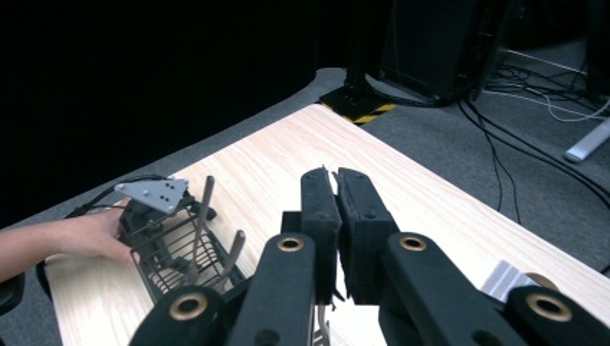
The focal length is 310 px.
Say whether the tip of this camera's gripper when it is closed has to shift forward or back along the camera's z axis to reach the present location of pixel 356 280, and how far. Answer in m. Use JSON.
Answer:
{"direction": "back", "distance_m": 0.033}

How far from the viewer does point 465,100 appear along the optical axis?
1.768 meters

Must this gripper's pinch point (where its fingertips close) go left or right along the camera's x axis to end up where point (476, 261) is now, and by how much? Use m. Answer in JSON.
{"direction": "right", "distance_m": 0.238}

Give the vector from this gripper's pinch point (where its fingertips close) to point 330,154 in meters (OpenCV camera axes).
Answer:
(0.042, -0.041, 0.508)

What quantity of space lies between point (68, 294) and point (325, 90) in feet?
5.059

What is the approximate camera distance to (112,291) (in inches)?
17.35

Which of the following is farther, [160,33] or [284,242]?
[160,33]

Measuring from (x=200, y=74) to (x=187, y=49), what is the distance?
107 millimetres

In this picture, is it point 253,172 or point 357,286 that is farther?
point 253,172

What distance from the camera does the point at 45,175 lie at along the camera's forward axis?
3.349ft

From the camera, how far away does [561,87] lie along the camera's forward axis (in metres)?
1.805

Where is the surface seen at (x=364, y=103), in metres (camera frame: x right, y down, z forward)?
(0.339, -0.390, 1.759)

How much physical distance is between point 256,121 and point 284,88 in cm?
21.5

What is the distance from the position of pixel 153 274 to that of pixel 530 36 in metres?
2.337

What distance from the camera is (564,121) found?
5.251 feet

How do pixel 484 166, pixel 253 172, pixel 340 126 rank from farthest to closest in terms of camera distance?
pixel 484 166, pixel 340 126, pixel 253 172

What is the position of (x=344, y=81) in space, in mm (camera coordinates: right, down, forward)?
(234, -531, 1826)

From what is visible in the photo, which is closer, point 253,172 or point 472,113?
point 253,172

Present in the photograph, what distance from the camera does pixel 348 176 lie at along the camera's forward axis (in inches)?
4.25

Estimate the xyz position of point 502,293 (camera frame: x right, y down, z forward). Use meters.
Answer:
(0.262, 0.159, 0.410)

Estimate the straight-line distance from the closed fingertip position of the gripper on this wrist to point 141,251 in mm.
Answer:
379

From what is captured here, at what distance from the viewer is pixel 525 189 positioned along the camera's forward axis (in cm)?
130.7

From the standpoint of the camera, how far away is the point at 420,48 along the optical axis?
159.5cm

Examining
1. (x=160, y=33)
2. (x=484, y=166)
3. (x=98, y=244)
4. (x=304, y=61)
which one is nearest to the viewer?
(x=98, y=244)

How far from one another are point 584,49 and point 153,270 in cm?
232.2

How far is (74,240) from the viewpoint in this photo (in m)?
0.401

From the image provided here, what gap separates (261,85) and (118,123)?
61.8 centimetres
